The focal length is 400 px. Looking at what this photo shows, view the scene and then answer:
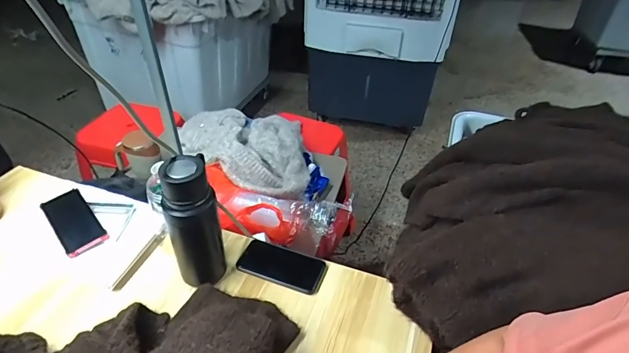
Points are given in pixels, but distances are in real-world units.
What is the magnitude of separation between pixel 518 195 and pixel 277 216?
0.474 metres

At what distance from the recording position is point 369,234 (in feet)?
5.519

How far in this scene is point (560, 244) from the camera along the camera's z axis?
60.6 cm

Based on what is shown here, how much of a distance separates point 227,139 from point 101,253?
431 mm

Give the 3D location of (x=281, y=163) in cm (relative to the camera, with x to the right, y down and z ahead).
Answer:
(-8.5, -3.4, 102.3)

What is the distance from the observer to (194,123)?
120.6 cm

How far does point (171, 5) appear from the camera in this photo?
1470mm

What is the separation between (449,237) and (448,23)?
1335mm

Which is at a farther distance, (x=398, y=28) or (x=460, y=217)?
(x=398, y=28)

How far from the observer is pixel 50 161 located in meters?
1.943

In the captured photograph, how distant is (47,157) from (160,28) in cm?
93.1

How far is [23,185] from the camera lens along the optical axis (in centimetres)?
87.5

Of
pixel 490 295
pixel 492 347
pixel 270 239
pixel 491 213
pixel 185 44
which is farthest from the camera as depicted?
pixel 185 44

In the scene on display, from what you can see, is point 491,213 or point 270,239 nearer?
point 491,213

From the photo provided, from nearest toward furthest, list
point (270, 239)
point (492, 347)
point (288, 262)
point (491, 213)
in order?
point (492, 347), point (491, 213), point (288, 262), point (270, 239)

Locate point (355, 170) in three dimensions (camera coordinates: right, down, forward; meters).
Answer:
(0.207, -0.030, 2.004)

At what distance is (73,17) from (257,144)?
1.224 m

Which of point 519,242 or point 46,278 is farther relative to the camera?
point 46,278

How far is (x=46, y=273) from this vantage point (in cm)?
70.6

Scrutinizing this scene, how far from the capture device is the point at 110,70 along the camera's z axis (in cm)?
179.7

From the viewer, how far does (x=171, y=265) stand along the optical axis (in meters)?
0.727

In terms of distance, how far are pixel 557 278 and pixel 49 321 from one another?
2.595ft

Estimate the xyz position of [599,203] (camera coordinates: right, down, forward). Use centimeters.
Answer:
(45.0, 4.3, 62.9)
